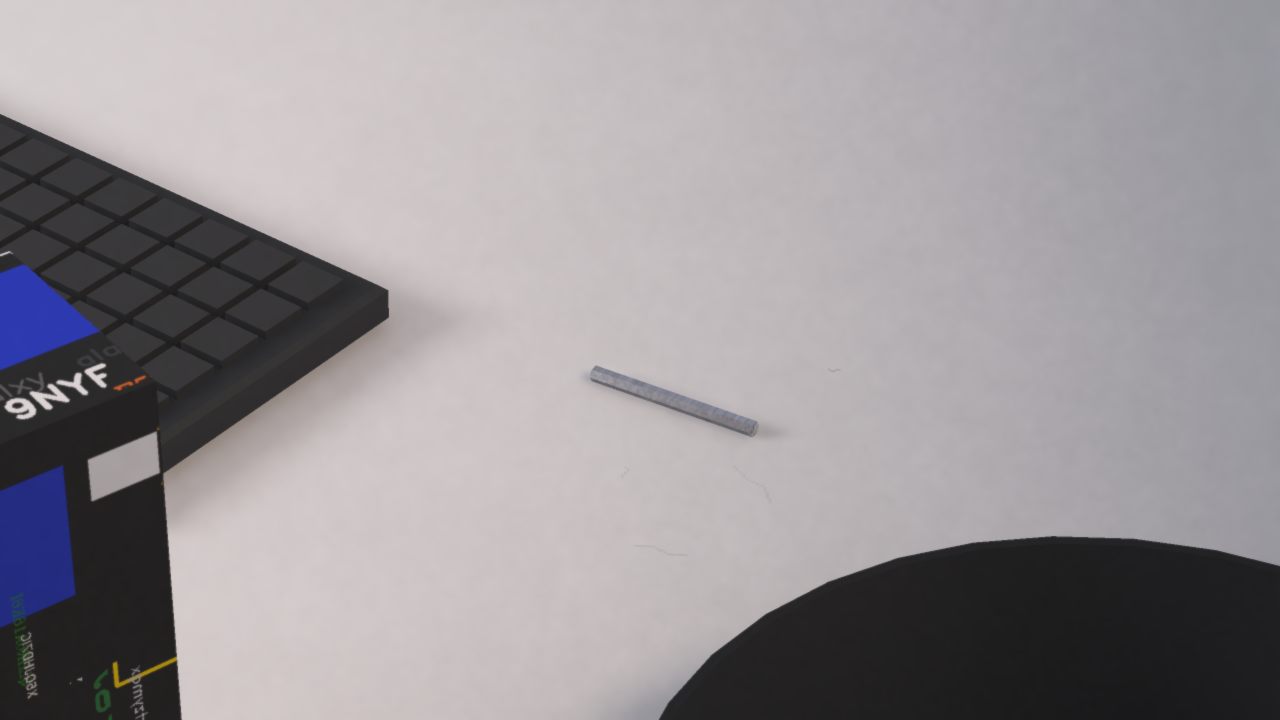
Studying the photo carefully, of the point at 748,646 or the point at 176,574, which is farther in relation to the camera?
the point at 176,574

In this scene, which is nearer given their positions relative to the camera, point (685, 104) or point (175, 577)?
point (175, 577)

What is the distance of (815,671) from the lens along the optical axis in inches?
31.14

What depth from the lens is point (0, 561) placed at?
65.0 cm

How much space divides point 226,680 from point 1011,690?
0.204m

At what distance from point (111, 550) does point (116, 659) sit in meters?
0.030

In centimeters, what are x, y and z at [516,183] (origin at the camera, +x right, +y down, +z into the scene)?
(-4.0, -5.7, 103.0)

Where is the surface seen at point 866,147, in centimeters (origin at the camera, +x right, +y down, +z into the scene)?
(7.5, -7.1, 105.4)

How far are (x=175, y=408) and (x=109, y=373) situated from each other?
24.8cm

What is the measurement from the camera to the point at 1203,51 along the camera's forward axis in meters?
1.113

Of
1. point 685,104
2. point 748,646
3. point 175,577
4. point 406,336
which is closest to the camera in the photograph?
point 748,646

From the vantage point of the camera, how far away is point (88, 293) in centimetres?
94.6

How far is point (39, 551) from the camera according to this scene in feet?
2.152

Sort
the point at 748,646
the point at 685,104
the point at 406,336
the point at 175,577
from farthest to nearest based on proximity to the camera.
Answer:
the point at 685,104 → the point at 406,336 → the point at 175,577 → the point at 748,646

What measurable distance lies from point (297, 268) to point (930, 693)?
0.844 feet

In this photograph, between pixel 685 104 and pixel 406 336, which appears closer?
pixel 406 336

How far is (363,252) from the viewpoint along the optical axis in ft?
3.263

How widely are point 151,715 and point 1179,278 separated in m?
0.418

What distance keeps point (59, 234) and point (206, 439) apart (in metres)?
0.101

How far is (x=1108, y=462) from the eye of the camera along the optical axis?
0.916m

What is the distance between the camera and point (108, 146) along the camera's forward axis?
3.418 feet

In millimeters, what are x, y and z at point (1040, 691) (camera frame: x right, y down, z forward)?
(103, 85, 815)

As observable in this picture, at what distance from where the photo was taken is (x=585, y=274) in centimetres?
98.8
